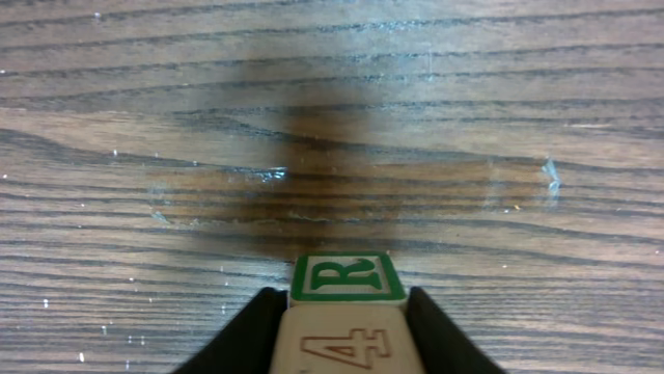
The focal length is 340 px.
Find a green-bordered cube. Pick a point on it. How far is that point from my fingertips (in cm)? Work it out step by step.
Where the fingertips would meet: at (330, 307), depth ≈ 9.5 cm
Green-bordered cube: at (339, 276), depth ≈ 9.3 cm
Forward = object depth − fingertip depth = 9.3 − 9.5 = -0.2 cm
Right of the fingertips ≈ 0.3 cm
Down from the fingertips ≈ -0.9 cm
Distance = √(forward² + right² + down²) = √((-0.2)² + 0.3² + (-0.9)²) = 1.0 cm
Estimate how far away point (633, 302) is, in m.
0.121
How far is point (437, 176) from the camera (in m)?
0.108
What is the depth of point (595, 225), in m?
0.114
